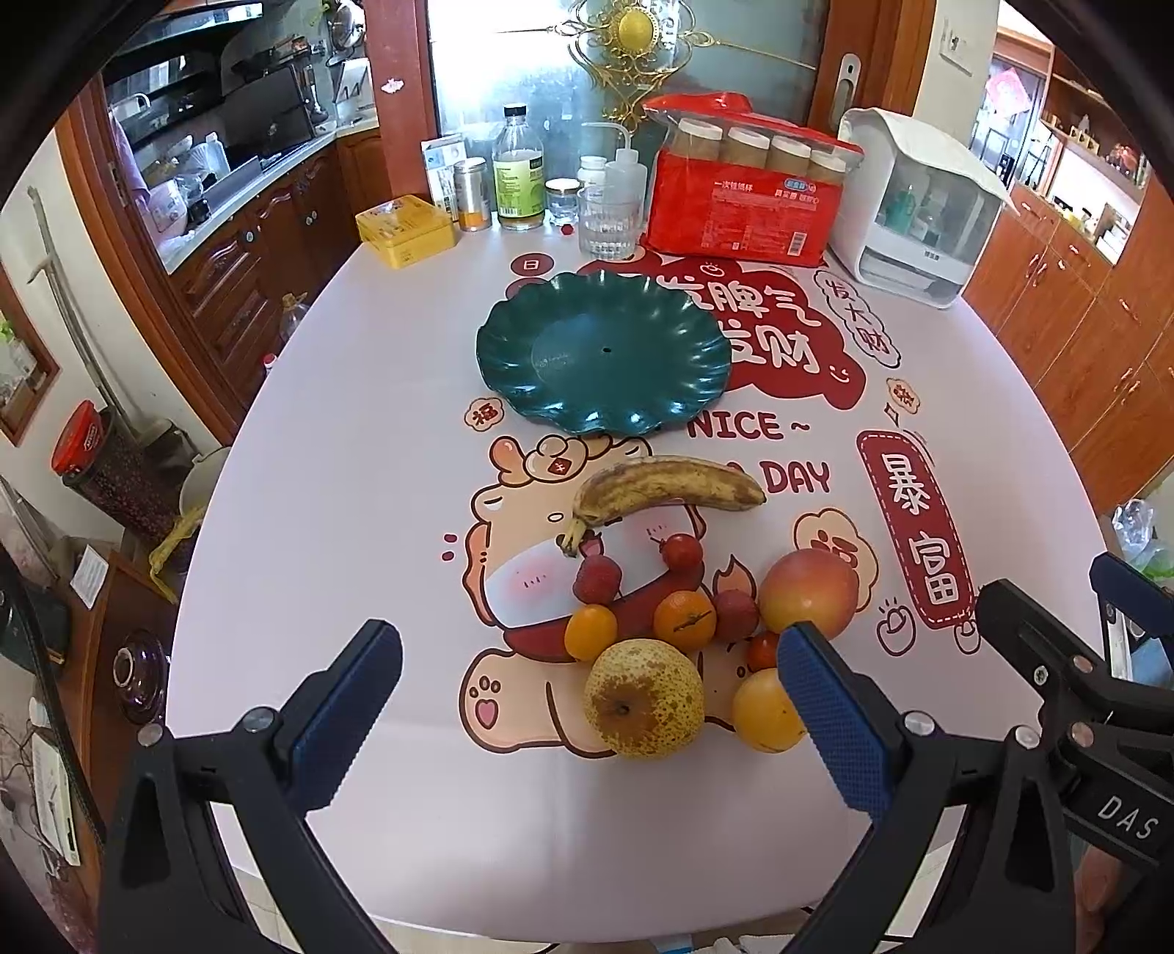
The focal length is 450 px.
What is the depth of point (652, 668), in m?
0.222
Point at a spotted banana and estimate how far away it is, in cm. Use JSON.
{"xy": [668, 485], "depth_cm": 31.7}
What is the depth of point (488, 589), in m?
0.304
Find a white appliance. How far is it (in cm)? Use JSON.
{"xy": [918, 206], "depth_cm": 42.5}
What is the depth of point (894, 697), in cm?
25.9
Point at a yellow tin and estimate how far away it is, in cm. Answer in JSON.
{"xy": [408, 230], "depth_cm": 50.5}
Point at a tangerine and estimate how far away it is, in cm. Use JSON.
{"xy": [684, 621], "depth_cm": 26.0}
